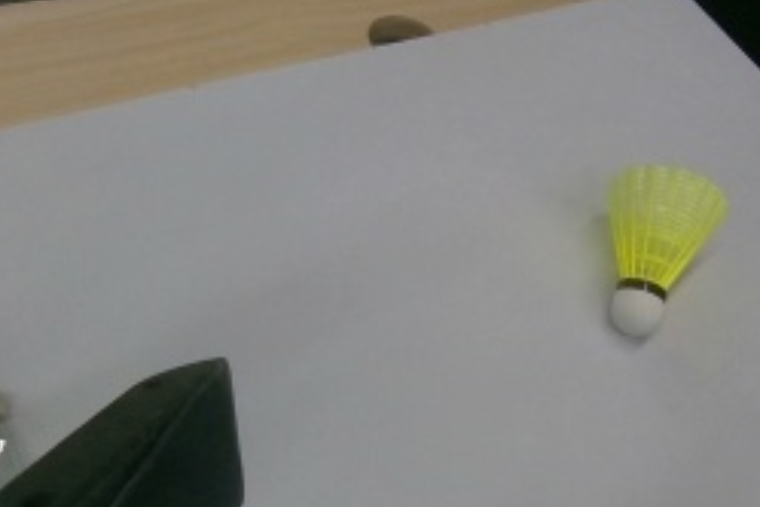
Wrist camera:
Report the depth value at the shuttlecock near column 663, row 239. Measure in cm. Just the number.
33.2
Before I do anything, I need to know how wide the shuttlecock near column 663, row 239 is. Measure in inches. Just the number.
1.9
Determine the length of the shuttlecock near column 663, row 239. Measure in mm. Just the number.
69
